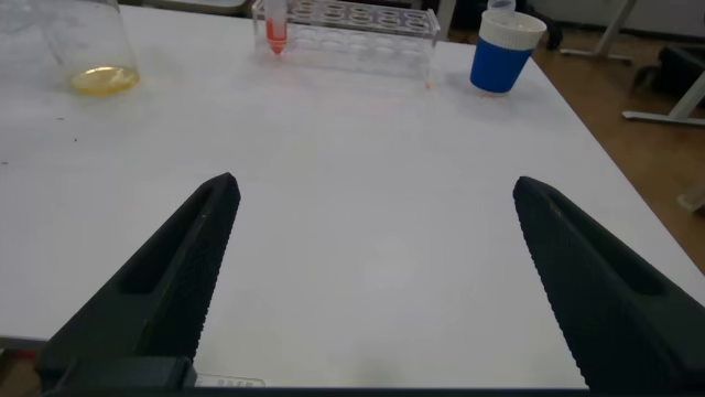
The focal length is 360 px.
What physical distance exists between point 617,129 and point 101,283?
8.013 ft

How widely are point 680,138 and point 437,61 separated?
2.20m

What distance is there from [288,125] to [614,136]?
2.15m

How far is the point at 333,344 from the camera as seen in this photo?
22.7cm

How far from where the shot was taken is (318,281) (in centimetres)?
25.9

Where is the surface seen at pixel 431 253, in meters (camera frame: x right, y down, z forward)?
(0.066, 0.041, 0.289)

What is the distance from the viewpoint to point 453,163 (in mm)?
379

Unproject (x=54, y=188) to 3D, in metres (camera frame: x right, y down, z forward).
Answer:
(-0.250, -0.012, 0.299)

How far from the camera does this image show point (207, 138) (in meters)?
0.37

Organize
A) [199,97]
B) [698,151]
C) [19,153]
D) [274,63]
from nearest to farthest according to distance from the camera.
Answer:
[19,153] → [199,97] → [274,63] → [698,151]

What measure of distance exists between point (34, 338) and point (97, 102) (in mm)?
288

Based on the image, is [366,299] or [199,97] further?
[199,97]

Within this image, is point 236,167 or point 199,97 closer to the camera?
point 236,167

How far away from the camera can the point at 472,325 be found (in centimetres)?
24.6

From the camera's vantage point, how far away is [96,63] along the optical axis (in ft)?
1.28

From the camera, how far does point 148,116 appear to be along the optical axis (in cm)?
38.8

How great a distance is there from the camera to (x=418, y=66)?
0.51 metres
